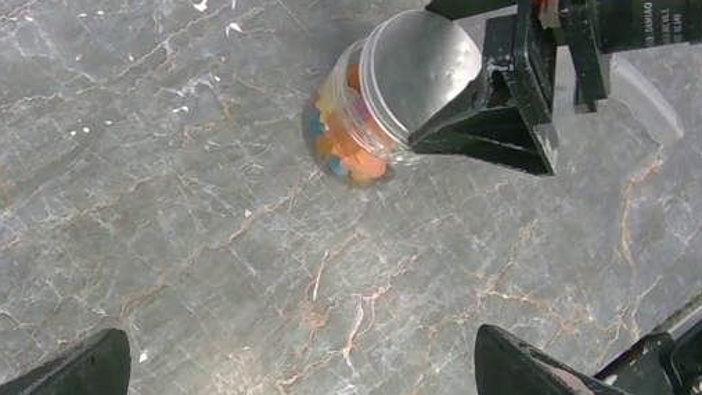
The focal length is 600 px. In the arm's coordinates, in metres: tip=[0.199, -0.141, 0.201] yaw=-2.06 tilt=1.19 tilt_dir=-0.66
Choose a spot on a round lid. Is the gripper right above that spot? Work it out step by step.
Round lid: pixel (421, 54)
Going straight down, the gripper lands at: (166, 391)
Offset right in the picture ≈ 0.120 m
Offset up in the picture ≈ 0.185 m
Picture right, in the arm's axes = (cos(yaw), sin(yaw)) = (cos(-2.06), sin(-2.06)) = (-0.470, -0.883)
Picture up, in the arm's axes = (-sin(yaw), cos(yaw)) = (0.883, -0.470)
Move = offset right * picture right + offset up * picture up = 0.120 * (-0.470, -0.883) + 0.185 * (0.883, -0.470) = (0.107, -0.193) m
Target = tip + move = (0.199, -0.141) + (0.107, -0.193) = (0.306, -0.334) m
Length of the move = sqrt(0.107^2 + (-0.193)^2) = 0.221 m
Lined up (within 0.02 m)? 0.221 >= 0.02, so no
